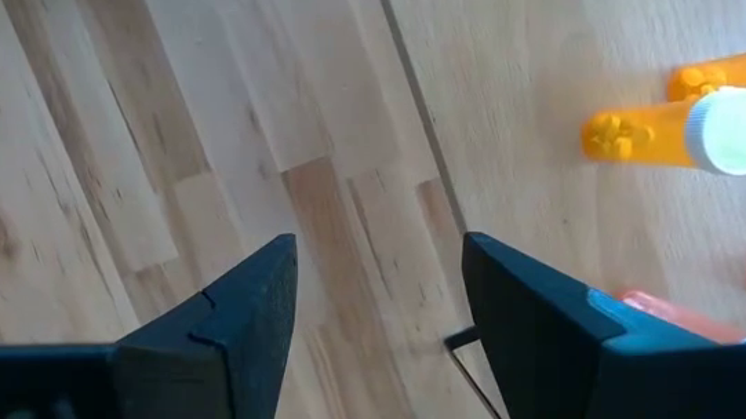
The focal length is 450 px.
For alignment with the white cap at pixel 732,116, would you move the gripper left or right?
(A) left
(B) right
(B)
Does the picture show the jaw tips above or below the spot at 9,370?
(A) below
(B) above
(B)
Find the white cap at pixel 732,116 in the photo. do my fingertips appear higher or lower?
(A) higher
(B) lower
(B)
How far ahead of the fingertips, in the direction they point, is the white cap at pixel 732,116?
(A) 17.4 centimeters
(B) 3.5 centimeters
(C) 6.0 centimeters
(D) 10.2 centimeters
(B)
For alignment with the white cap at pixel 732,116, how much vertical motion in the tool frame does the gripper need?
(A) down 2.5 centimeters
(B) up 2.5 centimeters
(B)
